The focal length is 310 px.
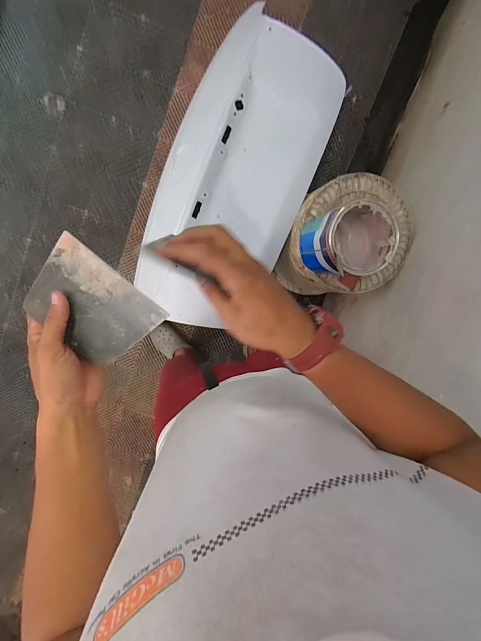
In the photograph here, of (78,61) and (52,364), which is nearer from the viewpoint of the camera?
(52,364)

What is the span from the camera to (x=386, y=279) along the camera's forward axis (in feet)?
2.975

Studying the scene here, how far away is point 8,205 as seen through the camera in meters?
1.331

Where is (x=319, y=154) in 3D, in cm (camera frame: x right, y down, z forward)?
(22.5, -47.4, 88.3)

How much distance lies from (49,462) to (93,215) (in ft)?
4.140

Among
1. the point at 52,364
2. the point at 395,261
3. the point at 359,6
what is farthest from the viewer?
the point at 359,6

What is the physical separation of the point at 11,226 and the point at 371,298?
1511mm

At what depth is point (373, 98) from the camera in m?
1.288

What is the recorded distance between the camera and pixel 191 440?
0.372m

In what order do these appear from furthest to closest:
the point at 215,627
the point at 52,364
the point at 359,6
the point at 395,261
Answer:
the point at 359,6, the point at 395,261, the point at 52,364, the point at 215,627

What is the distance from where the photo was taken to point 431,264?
2.561 feet

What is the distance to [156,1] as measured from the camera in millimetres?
1220

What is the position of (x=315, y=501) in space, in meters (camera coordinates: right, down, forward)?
(0.058, 0.142, 0.241)

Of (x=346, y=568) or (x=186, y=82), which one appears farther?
(x=186, y=82)

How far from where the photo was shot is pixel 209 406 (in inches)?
17.25

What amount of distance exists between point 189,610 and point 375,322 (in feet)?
2.958

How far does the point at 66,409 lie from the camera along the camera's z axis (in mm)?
337

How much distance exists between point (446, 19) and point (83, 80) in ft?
4.799

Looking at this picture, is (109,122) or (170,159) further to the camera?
(109,122)

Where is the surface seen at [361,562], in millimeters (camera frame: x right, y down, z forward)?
(76, 151, 193)

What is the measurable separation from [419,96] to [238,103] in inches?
33.25

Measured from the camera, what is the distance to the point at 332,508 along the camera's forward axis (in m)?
0.233

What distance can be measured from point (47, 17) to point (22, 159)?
55.1cm
